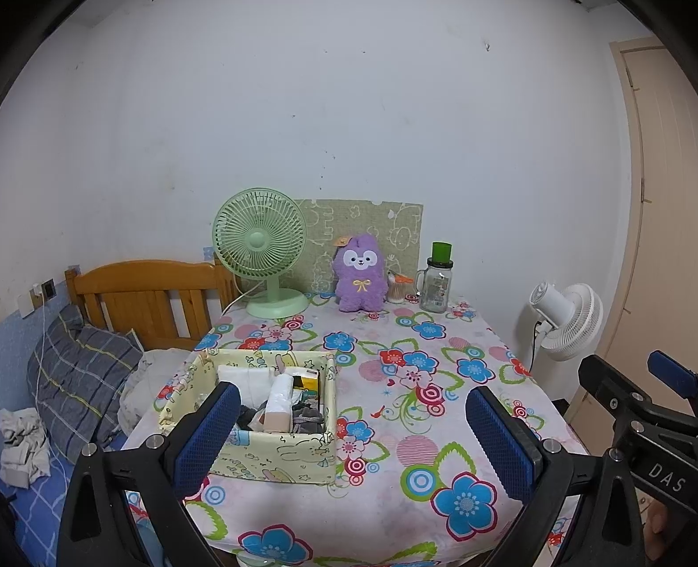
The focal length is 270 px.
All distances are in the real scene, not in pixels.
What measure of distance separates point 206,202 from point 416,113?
26.94 inches

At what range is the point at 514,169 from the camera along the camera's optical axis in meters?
0.721

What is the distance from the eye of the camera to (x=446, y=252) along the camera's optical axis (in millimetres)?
674

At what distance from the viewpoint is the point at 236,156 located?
0.702m

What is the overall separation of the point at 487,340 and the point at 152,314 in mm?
1091

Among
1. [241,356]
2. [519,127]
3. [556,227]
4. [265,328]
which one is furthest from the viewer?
[556,227]

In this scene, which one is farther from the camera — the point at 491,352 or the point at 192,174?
the point at 192,174

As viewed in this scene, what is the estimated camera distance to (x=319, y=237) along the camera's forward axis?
2.616 feet

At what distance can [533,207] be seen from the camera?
0.761 m

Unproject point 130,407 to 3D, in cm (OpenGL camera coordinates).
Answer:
(-51.7, -27.6, -43.5)

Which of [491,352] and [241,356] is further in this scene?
[491,352]

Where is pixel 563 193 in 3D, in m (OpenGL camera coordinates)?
(0.787, 0.353, -0.735)

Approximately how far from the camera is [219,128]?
2.183ft

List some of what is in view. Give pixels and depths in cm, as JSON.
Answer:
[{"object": "purple plush toy", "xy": [359, 278], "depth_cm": 70.7}, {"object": "green desk fan", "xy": [260, 250], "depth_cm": 56.8}, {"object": "small orange-lidded jar", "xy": [397, 289], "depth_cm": 76.4}, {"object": "pale patterned fabric box", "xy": [255, 452], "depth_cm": 22.4}, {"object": "flowered table", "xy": [392, 395], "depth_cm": 41.4}, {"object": "white floor fan", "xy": [565, 316], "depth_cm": 68.1}]

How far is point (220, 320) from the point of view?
2.123 ft

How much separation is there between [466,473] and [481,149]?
84.1 cm

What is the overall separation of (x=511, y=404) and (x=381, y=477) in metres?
0.262

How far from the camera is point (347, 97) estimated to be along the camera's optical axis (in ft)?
2.153
